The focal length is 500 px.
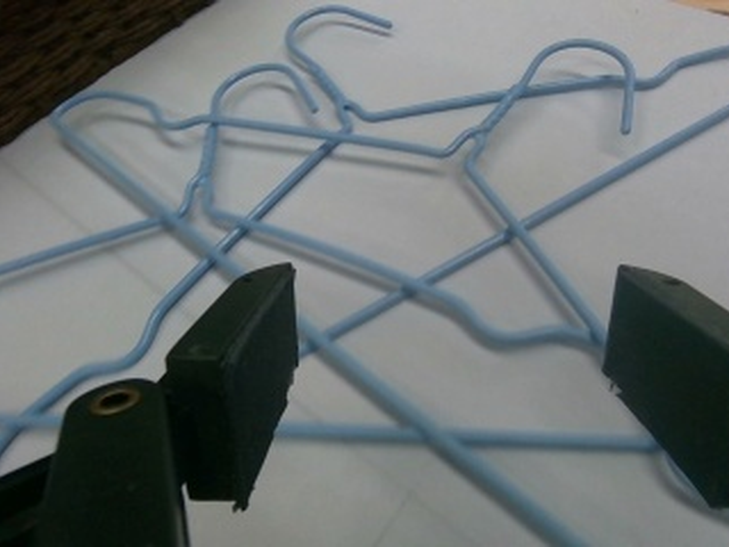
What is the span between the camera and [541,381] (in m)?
0.172

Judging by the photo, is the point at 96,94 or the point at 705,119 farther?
the point at 96,94

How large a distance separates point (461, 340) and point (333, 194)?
94 mm

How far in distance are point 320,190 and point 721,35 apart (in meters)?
0.230

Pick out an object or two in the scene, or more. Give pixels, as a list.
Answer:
- hangers [404,142]

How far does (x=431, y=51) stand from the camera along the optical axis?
0.279m

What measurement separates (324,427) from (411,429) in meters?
0.031

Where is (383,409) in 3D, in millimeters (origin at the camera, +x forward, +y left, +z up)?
(178, -7, -49)

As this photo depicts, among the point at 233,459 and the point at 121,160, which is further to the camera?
the point at 121,160

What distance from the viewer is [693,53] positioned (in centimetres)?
24.5

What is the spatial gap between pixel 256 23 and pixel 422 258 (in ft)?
0.693

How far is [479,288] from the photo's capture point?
0.644 feet

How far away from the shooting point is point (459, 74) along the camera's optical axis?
265 mm

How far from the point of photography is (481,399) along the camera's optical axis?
0.173 m

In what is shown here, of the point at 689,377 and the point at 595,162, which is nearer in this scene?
the point at 689,377

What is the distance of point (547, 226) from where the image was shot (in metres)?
0.206

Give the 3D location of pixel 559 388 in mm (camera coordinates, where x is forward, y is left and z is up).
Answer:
(170, -69, -41)

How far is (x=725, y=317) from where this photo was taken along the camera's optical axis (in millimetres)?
73
